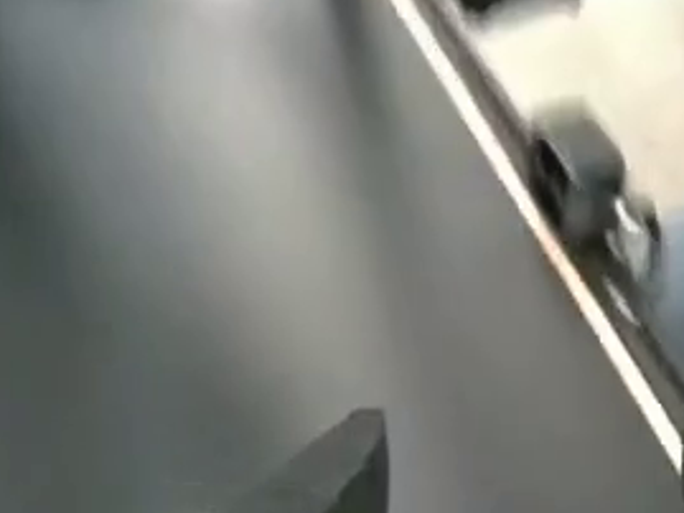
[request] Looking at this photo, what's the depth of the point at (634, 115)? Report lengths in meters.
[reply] The point at (634, 115) sits 1.594 meters from the camera.
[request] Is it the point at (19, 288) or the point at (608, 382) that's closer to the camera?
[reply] Of the point at (19, 288) and the point at (608, 382), the one in front from the camera's view is the point at (608, 382).
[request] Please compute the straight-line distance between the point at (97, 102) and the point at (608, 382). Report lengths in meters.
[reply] Between the point at (97, 102) and the point at (608, 382), the distance is 0.323 meters.
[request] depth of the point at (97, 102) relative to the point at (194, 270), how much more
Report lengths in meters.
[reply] The difference in camera distance, the point at (97, 102) minus the point at (194, 270), is 0.089 meters.
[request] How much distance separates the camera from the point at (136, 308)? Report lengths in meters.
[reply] The depth of the point at (136, 308) is 0.392 meters.
